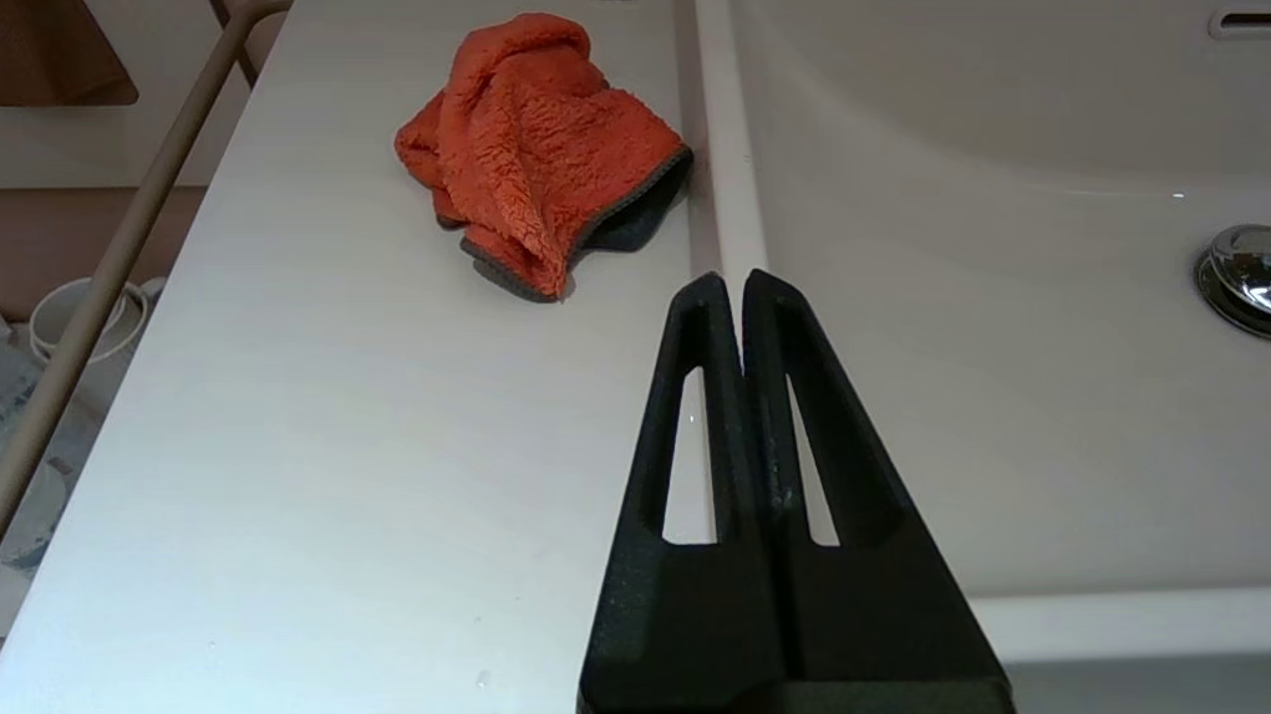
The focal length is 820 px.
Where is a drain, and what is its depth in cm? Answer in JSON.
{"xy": [1267, 279], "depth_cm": 41.3}
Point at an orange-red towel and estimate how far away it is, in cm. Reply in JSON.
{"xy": [548, 164], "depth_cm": 32.6}
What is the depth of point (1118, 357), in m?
0.390
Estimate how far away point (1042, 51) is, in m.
0.433
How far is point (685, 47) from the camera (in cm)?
41.0
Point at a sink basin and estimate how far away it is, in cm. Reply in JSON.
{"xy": [1057, 74], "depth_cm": 44.0}
